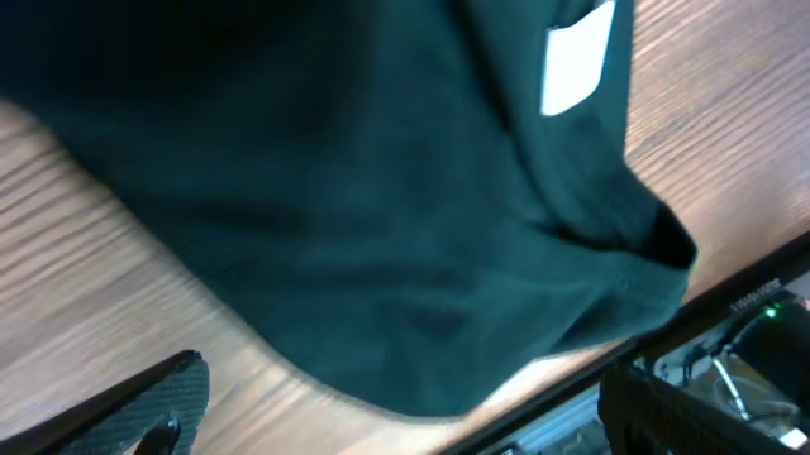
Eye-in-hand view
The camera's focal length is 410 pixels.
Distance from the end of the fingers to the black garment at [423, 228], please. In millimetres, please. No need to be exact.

96 mm

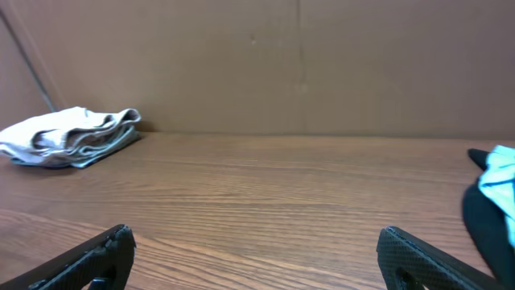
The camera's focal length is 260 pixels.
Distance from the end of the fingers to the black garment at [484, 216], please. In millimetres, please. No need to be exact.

374 mm

